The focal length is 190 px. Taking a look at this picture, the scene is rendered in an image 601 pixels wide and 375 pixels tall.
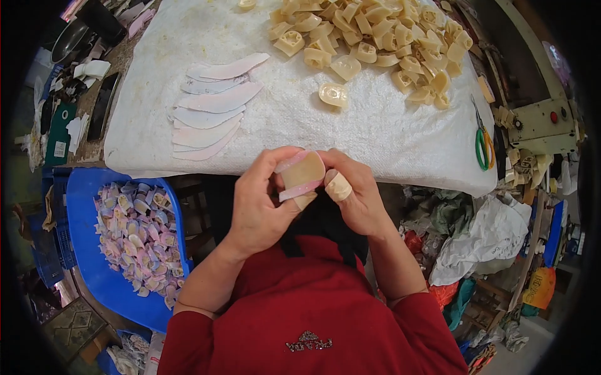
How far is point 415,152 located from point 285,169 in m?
0.23

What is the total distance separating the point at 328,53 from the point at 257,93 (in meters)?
0.13

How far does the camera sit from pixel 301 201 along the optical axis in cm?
19.6

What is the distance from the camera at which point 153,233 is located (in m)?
0.39

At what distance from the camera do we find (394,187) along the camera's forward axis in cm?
102.9

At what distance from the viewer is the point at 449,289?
782 mm

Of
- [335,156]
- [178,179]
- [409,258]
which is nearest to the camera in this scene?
[335,156]

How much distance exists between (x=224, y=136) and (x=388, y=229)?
0.26 meters

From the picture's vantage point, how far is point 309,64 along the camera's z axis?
25.9 centimetres

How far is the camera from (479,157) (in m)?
0.30

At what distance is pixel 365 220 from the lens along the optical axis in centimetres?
19.5

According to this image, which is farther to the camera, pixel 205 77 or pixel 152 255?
pixel 152 255

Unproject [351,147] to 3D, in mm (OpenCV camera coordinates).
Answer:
(76, -63, 273)

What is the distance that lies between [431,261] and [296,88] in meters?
1.17

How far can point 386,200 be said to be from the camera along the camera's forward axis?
40.47 inches

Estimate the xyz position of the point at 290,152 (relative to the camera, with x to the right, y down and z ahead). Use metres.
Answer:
(-0.010, -0.037, 0.190)

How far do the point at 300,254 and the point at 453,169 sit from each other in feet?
1.17

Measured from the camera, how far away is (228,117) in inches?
9.88

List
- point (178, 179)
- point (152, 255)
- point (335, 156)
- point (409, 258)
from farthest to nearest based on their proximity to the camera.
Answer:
point (178, 179)
point (152, 255)
point (409, 258)
point (335, 156)

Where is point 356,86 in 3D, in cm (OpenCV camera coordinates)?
(9.3, -17.0, 27.4)

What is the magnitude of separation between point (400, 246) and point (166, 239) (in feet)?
1.78

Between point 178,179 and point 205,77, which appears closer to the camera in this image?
point 205,77
